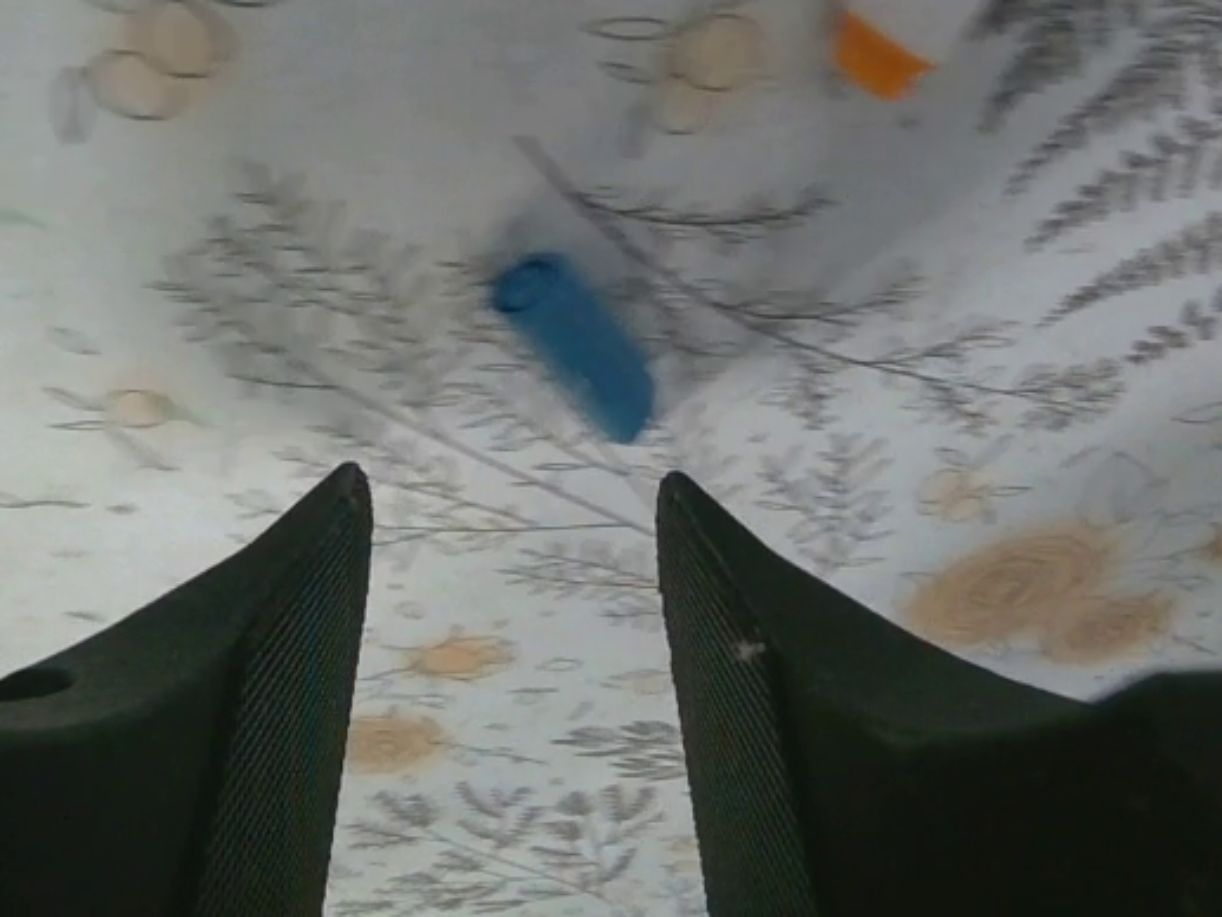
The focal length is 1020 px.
A gripper closing on the small blue pen cap needs an opening of about 11 mm.
From the lens, the small blue pen cap is about 134 mm away.
